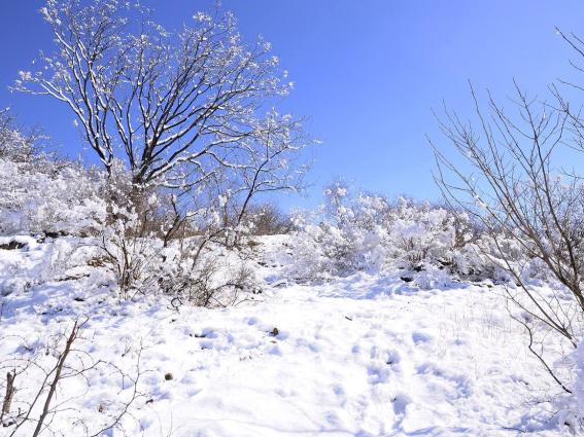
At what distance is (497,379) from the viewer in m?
3.88

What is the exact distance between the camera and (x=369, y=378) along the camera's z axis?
13.7ft

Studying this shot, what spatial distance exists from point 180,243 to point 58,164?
1697 cm

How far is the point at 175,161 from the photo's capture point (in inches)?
487

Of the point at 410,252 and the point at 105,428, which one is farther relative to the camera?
the point at 410,252

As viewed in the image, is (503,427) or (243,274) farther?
(243,274)

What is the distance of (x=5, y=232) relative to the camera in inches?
363

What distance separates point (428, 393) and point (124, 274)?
195 inches

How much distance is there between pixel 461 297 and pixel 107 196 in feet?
23.8

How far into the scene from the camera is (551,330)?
4974mm

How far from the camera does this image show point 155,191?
9.35m

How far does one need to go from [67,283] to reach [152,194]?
2228 mm

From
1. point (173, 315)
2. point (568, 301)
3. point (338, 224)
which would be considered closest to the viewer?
point (173, 315)

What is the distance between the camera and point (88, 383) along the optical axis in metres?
3.66

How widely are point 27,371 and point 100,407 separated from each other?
3.56ft

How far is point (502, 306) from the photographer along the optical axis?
636 cm

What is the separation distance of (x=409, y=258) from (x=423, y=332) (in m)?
4.22

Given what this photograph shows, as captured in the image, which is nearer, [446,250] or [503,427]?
[503,427]

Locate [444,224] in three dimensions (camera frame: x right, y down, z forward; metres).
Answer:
(4.37, 0.18, 10.67)

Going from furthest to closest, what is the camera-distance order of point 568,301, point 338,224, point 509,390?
point 338,224, point 568,301, point 509,390

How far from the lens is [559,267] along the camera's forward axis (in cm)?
230

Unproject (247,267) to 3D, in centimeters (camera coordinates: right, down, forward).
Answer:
(-90, 101, 766)

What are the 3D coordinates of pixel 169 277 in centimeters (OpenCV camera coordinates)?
(-215, 103, 661)
